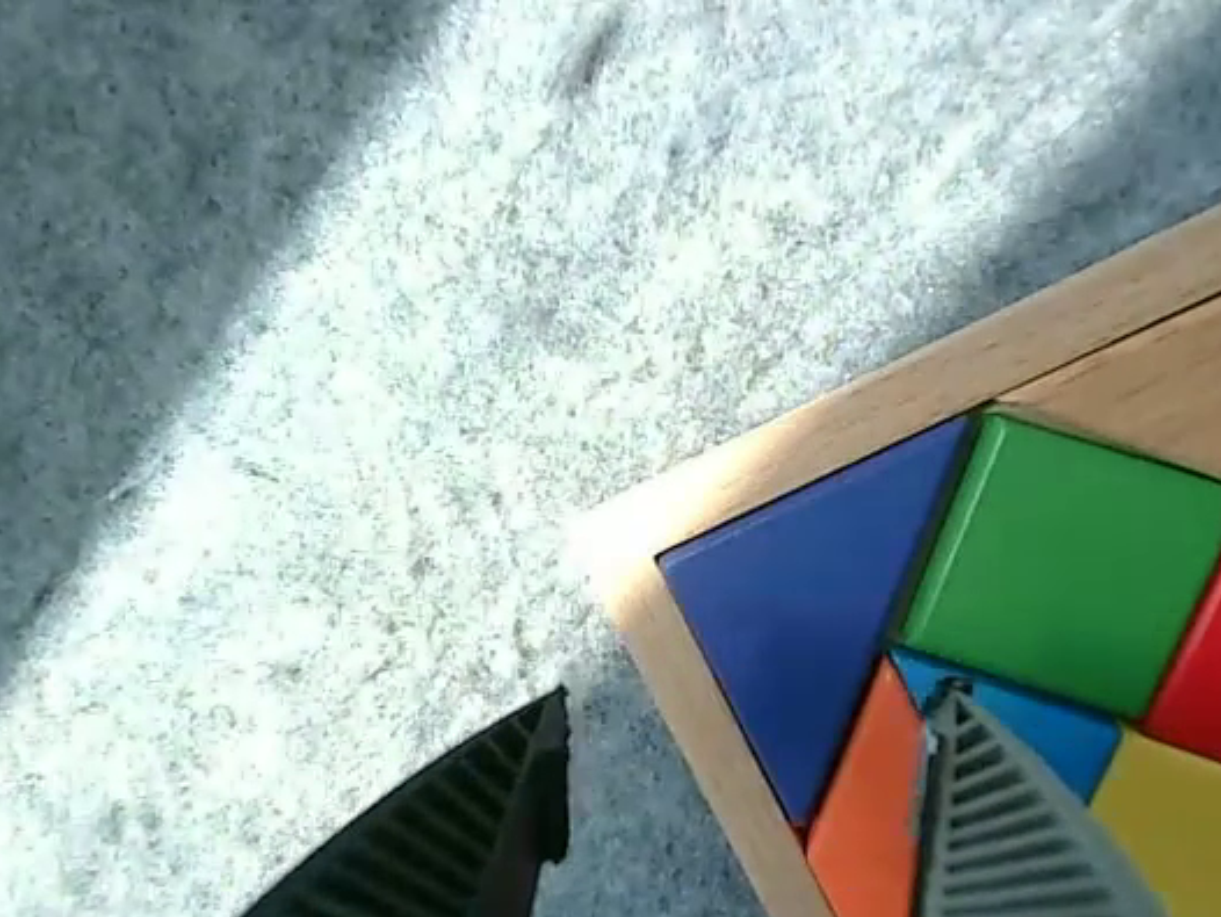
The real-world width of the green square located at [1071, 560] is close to 3.5 cm.
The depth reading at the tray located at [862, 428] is 14.8 cm.
